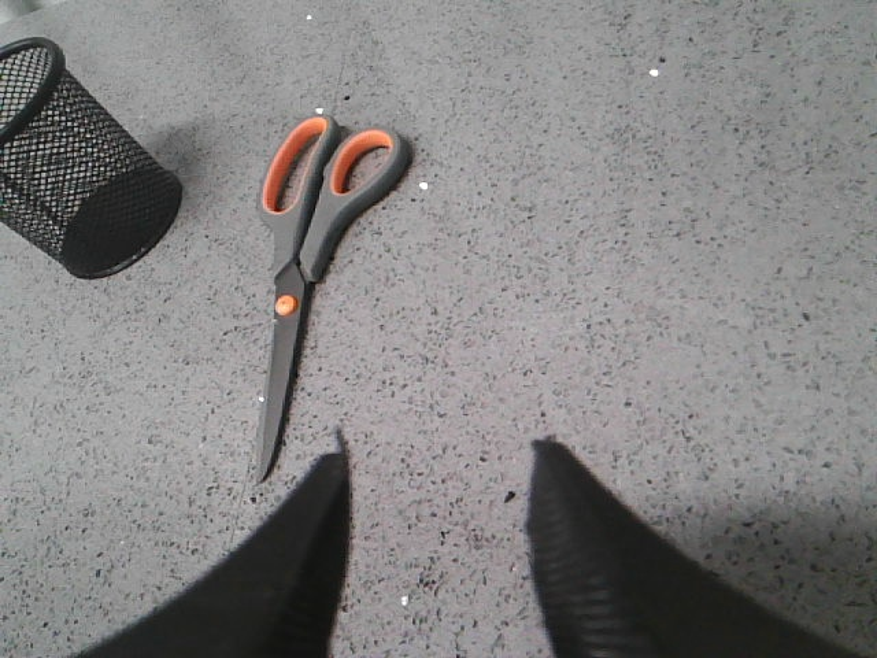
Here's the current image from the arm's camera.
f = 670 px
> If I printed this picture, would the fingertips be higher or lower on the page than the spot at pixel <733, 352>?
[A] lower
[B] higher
[A] lower
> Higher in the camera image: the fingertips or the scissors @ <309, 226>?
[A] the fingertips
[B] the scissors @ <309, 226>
[B] the scissors @ <309, 226>
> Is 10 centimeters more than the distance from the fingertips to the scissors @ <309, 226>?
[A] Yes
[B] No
[B] No
